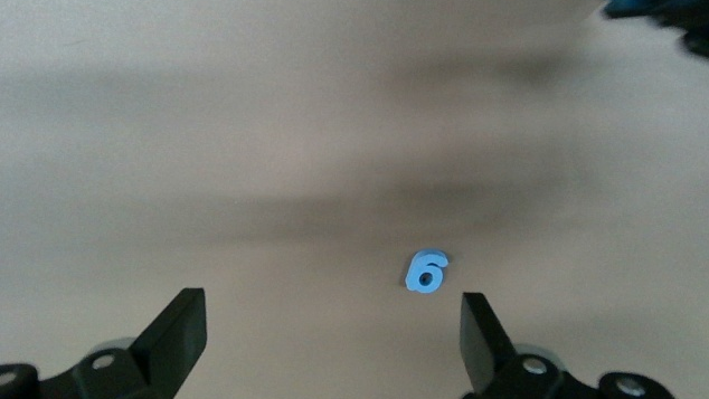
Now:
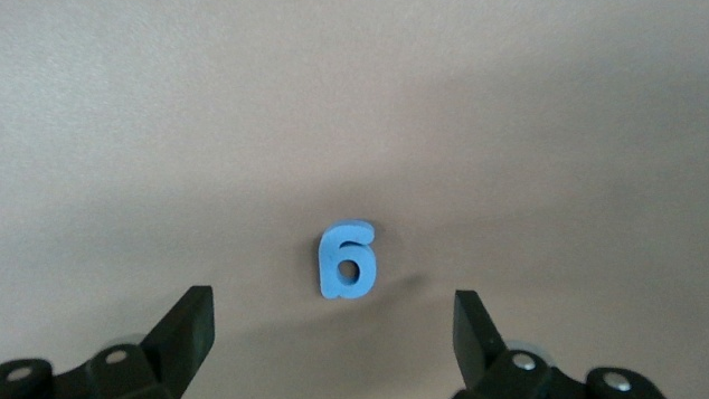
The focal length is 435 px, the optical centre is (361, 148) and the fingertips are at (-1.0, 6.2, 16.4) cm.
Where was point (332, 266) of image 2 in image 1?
[417, 274]
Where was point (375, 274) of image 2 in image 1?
[441, 282]
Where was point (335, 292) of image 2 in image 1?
[414, 287]
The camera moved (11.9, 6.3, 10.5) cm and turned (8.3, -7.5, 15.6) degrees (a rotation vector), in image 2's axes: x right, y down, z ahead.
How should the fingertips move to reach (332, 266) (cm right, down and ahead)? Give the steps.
Same point in image 1: (417, 274)
Lens distortion: small
Without the rotation = (417, 274) rotated by (-8.3, 7.5, -15.6) degrees = (524, 320)
Disparity in x = 524 - 332 = 192 px
Pixels from centre = 524 - 361 = 163 px
Depth = (focal length × move right - pixels from centre × move ahead) / disparity = (435 × 11.9 - 163 × 10.5) / 192 = (5176.5 - 1711.5) / 192 = 3465 / 192 = 18.0 cm
Right of the camera = (x - centre x) × depth / focal length = (332 - 361) × 18.0 / 435 = -1.2 cm
Down from the camera = (y - centre y) × depth / focal length = (266 - 148) × 18.0 / 435 = 4.9 cm
From the fingertips = (right, down, depth) - fingertips = (-1.2, 4.9, 18.0) - (-1.0, 6.2, 16.4) = (-0.2, -1.3, 1.6) cm
Would closing now pinch that exact spot? no
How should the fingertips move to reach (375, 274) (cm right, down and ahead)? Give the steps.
Same point in image 1: (441, 282)
Lens distortion: small
Without the rotation = (441, 282) rotated by (-8.3, 7.5, -15.6) degrees = (553, 323)
Disparity in x = 553 - 375 = 178 px
Pixels from centre = 553 - 361 = 192 px
Depth = (focal length × move right - pixels from centre × move ahead) / disparity = (435 × 11.9 - 192 × 10.5) / 178 = (5176.5 - 2016) / 178 = 3160.5 / 178 = 17.8 cm
Right of the camera = (x - centre x) × depth / focal length = (375 - 361) × 17.8 / 435 = 0.6 cm
Down from the camera = (y - centre y) × depth / focal length = (274 - 148) × 17.8 / 435 = 5.2 cm
From the fingertips = (right, down, depth) - fingertips = (0.6, 5.2, 17.8) - (-1.0, 6.2, 16.4) = (1.6, -1.0, 1.4) cm
Would closing now pinch that exact spot? maybe
